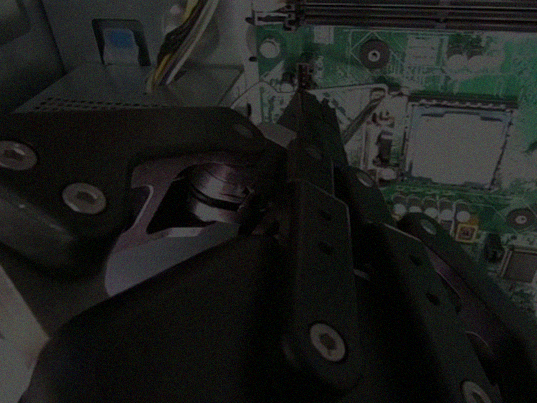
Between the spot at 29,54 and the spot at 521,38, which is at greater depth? Looking at the spot at 29,54 and the spot at 521,38, the one further back is the spot at 29,54.
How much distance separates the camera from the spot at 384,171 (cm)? Seen from the camera, the spot at 384,171 lies at a depth of 21.7 centimetres.
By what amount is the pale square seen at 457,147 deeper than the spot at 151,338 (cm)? The depth of the pale square seen at 457,147 exceeds that of the spot at 151,338 by 13.3 centimetres.
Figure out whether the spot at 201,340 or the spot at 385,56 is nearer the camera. For the spot at 385,56 versus the spot at 201,340, closer to the camera is the spot at 201,340.
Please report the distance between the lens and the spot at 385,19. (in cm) The spot at 385,19 is at a depth of 17.3 centimetres.
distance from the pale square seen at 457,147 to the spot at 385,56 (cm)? Straight-line distance, the pale square seen at 457,147 to the spot at 385,56: 5.0 centimetres.
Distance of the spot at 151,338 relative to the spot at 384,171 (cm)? The spot at 151,338 lies at a distance from the spot at 384,171 of about 17.3 centimetres.
